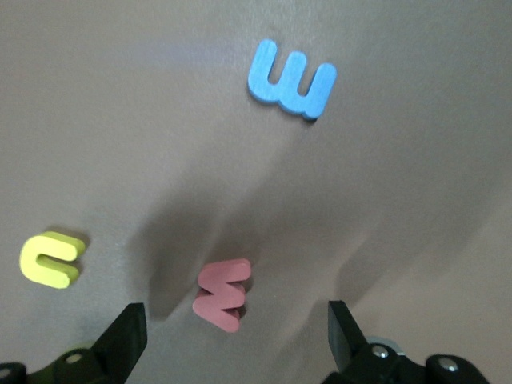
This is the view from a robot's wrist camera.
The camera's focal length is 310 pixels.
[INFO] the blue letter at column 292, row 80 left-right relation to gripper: right
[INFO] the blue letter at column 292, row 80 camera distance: 0.135 m
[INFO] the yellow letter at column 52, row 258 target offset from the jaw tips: left 0.089 m, up 0.030 m, back 0.011 m
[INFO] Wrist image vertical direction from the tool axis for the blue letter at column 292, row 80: up
